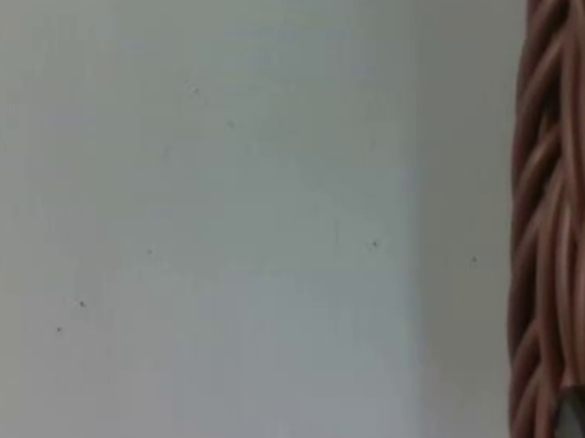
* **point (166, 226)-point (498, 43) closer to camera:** Point (166, 226)
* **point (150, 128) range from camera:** 0.245 m
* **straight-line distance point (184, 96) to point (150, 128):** 0.012 m
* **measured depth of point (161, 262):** 0.249 m
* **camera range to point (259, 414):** 0.264 m
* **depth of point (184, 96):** 0.248 m
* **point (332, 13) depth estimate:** 0.265 m
